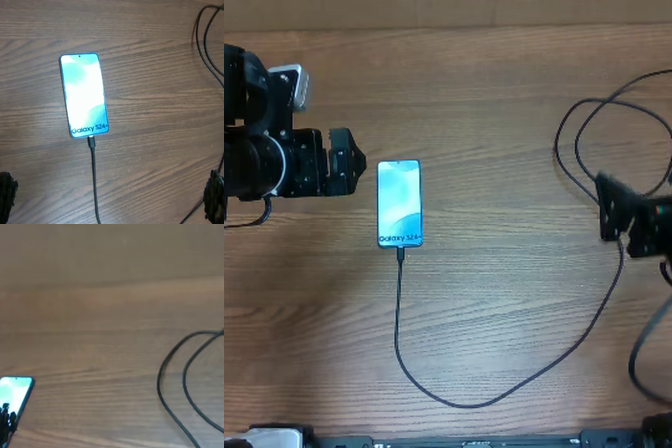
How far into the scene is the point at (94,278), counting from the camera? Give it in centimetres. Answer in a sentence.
I'd say 63.6 centimetres.

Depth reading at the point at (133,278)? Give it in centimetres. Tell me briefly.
Depth: 61.0 centimetres.

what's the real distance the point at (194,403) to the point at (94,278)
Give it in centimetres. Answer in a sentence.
The distance is about 39.7 centimetres.

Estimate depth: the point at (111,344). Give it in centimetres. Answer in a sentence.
It's roughly 50.3 centimetres from the lens.

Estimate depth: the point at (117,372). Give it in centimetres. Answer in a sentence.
The camera is 45.5 centimetres from the point at (117,372).

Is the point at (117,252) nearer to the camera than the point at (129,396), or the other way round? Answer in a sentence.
That would be the point at (129,396).

